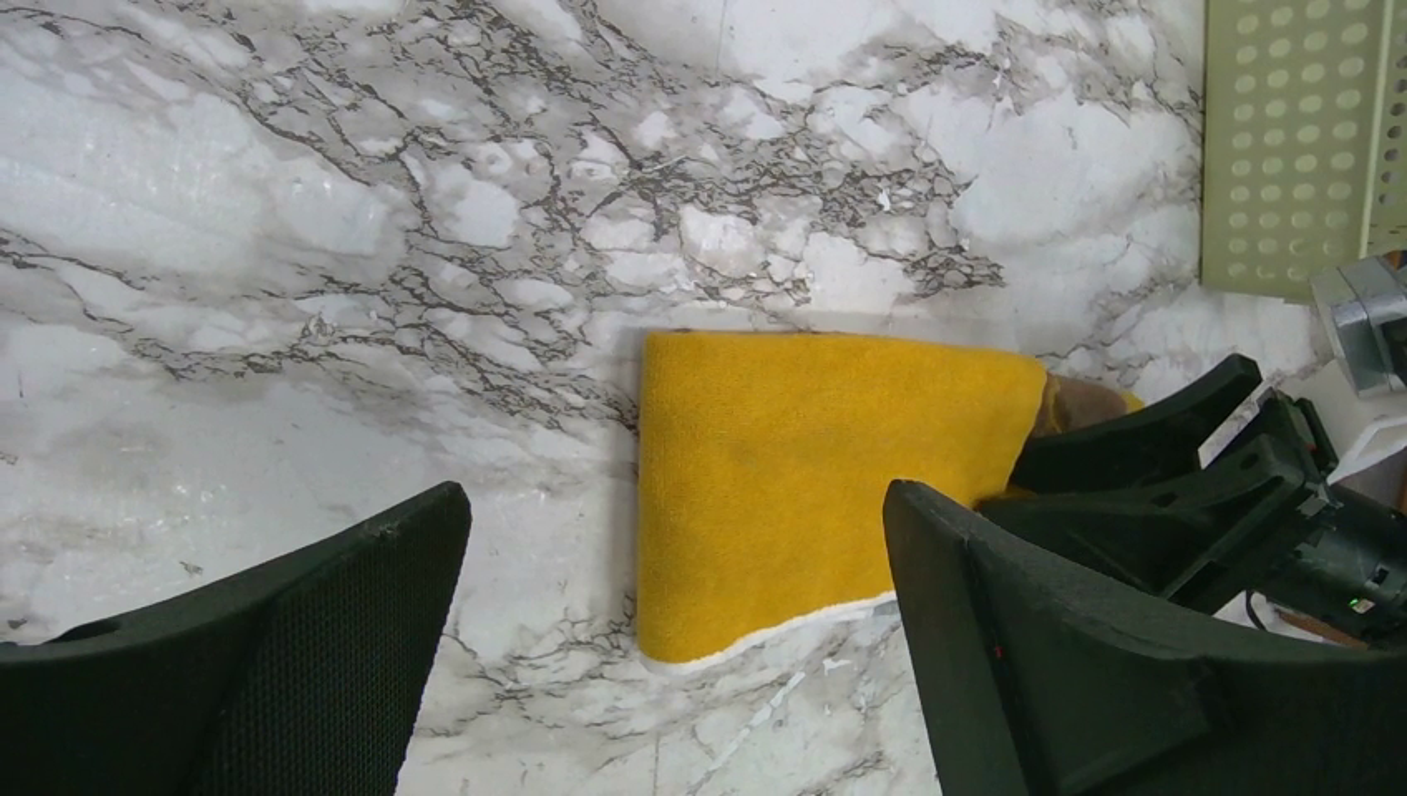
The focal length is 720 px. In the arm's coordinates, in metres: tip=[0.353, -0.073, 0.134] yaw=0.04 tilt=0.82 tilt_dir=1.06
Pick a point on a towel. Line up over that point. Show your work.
Towel: pixel (788, 418)
Spot straight below the gripper: (515, 400)
Gap right in the image: about 0.103 m
Gap up in the image: about -0.013 m
Image right, in the arm's axes = (cos(yaw), sin(yaw)) = (cos(0.04), sin(0.04)) = (0.999, 0.040)
Image up, in the arm's axes = (-sin(yaw), cos(yaw)) = (-0.040, 0.999)
Move = gap right * image right + gap up * image up = 0.103 * (0.999, 0.040) + (-0.013) * (-0.040, 0.999) = (0.103, -0.009) m
Target = tip + move = (0.353, -0.073) + (0.103, -0.009) = (0.456, -0.082) m
Length of the move = sqrt(0.103^2 + (-0.009)^2) = 0.103 m
Lined up before moving (within 0.02 m)? 0.103 >= 0.02, so no
